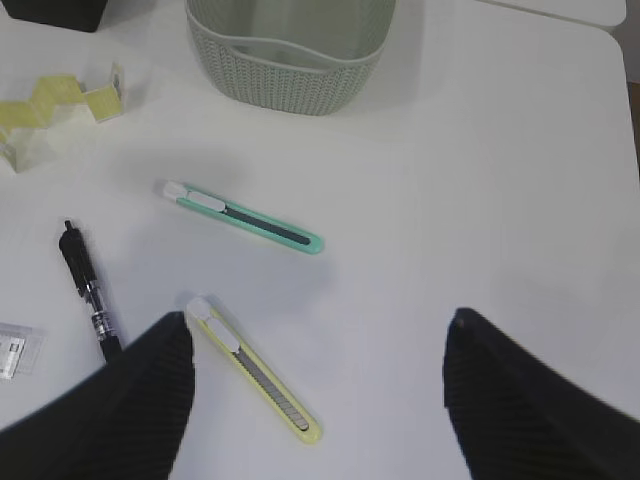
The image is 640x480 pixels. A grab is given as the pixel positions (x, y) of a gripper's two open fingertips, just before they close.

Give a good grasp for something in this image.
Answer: [[96, 86], [139, 95]]

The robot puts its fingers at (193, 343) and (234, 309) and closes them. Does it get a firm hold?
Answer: Yes

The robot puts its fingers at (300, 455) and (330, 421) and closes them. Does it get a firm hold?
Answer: No

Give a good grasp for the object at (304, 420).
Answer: [[239, 384], [271, 354]]

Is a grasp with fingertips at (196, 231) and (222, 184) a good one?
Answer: Yes

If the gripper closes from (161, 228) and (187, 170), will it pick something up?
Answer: No

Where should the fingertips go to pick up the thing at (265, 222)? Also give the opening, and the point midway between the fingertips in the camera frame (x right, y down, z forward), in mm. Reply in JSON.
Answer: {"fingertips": [[234, 241], [252, 199]], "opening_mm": 38, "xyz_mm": [-61, -1, 383]}

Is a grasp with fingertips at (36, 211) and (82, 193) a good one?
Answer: No

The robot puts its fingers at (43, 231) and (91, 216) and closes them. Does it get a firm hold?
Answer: No

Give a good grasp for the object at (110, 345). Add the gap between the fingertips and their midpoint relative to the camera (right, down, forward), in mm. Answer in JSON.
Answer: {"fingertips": [[62, 295], [114, 274]], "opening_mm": 36, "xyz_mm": [-165, 45, 350]}

